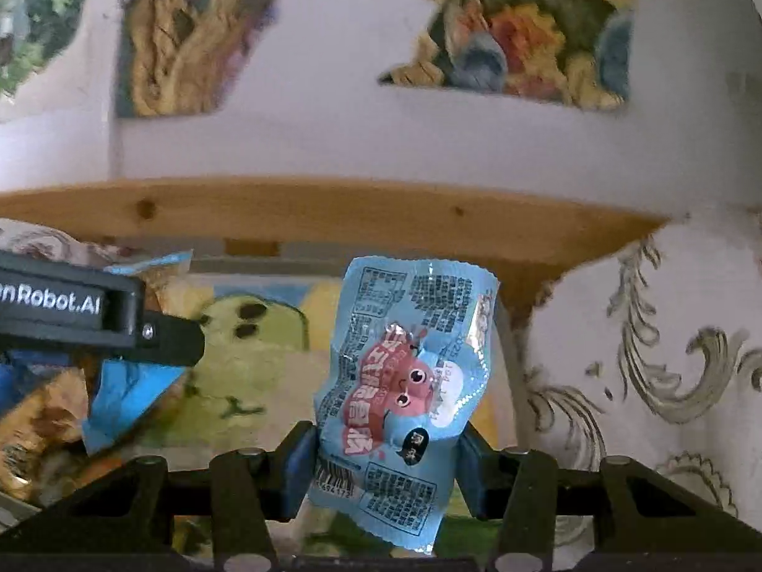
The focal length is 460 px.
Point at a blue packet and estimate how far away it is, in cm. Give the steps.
Location: (411, 342)
Endpoints: (367, 530), (433, 260)
Apparent size = sqrt((433 - 367)^2 + (530 - 260)^2) = 278 px
True size: about 8.3 cm
Depth = focal length * true size / apparent size = 460 * 8.3 / 278 = 13.7 cm
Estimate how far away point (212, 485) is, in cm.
7.9
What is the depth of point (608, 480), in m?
0.079
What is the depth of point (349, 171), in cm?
42.3
